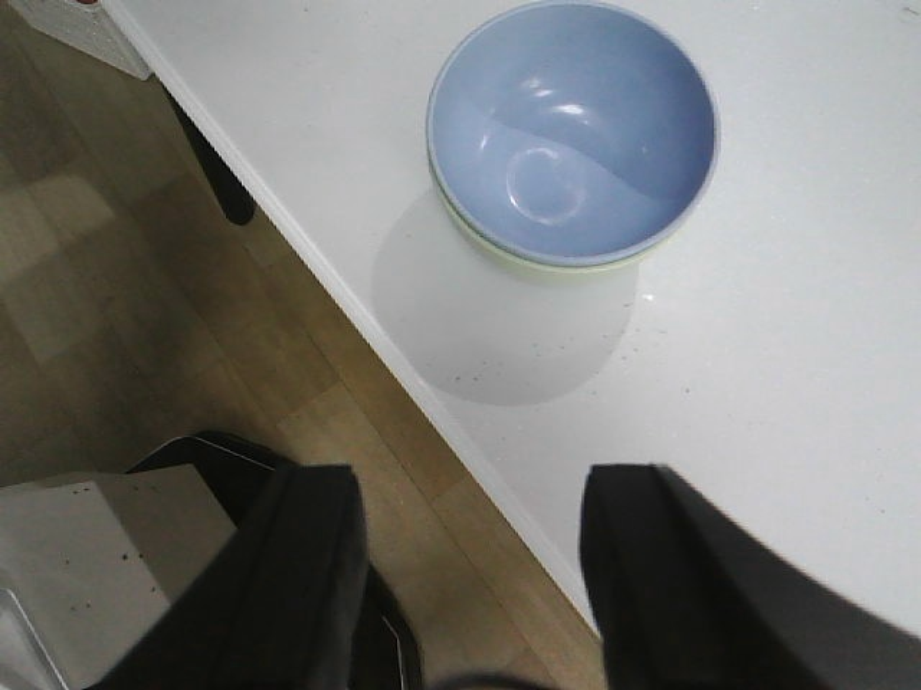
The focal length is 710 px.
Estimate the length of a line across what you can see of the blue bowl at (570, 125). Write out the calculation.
Real size ~ 13.2 cm
Opposite edges: (450, 54), (684, 210)
Size in pixels = sqrt((684 - 450)**2 + (210 - 54)**2) = 281 px
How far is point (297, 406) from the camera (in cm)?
116.5
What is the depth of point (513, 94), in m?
0.377
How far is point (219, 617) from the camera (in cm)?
7.7
